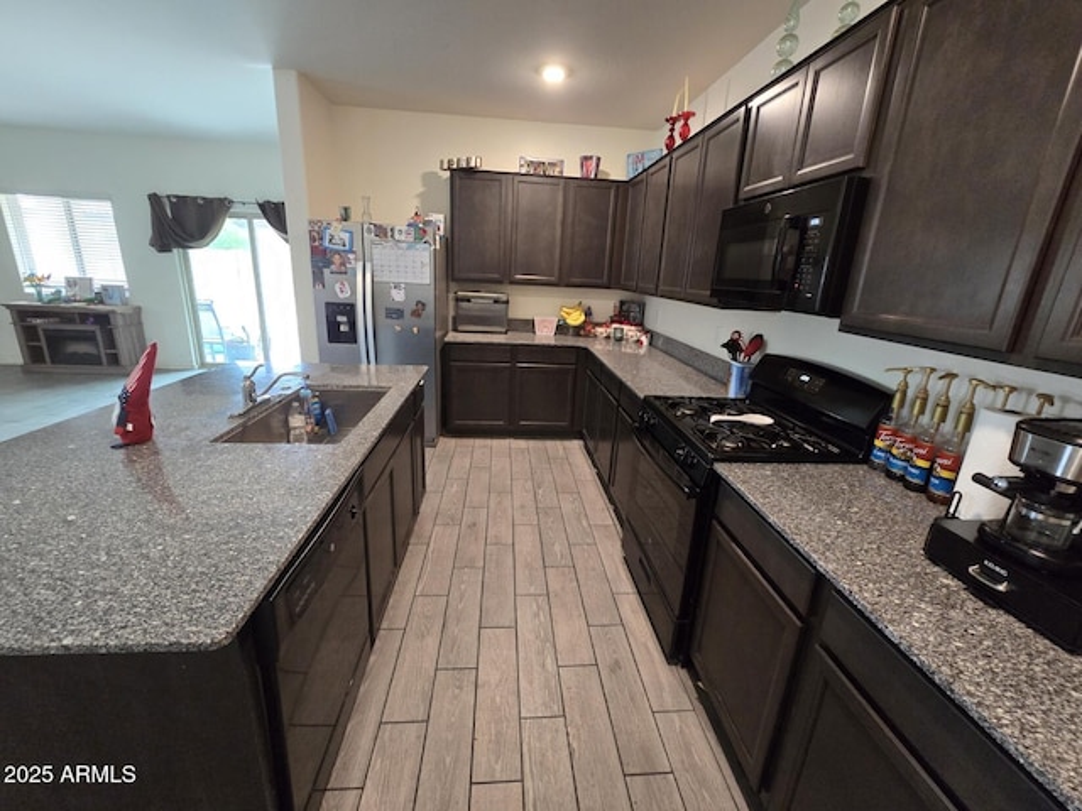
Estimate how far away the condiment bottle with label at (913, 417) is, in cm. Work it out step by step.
Endpoints: (934, 368), (889, 478)
True size ≈ 36.6 cm
Size in the image = sqrt((934 - 889)^2 + (478 - 368)^2) = 119 px
Focal length ≈ 430 px
Distance = focal length * true size / size in the image = 430 * 36.6 / 119 = 132.3 cm
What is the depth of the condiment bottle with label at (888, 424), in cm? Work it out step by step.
Endpoints: (901, 367), (877, 470)
True size ≈ 34.8 cm
Size in the image = sqrt((901 - 877)^2 + (470 - 367)^2) = 106 px
Distance = focal length * true size / size in the image = 430 * 34.8 / 106 = 141.2 cm
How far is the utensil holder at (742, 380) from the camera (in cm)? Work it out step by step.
Endpoints: (741, 362), (738, 398)
True size ≈ 19.0 cm
Size in the image = sqrt((741 - 738)^2 + (398 - 362)^2) = 36 px
Distance = focal length * true size / size in the image = 430 * 19.0 / 36 = 226.9 cm
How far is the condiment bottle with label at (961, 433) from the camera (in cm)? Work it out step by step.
Endpoints: (977, 378), (933, 502)
True size ≈ 36.7 cm
Size in the image = sqrt((977 - 933)^2 + (502 - 378)^2) = 132 px
Distance = focal length * true size / size in the image = 430 * 36.7 / 132 = 119.6 cm
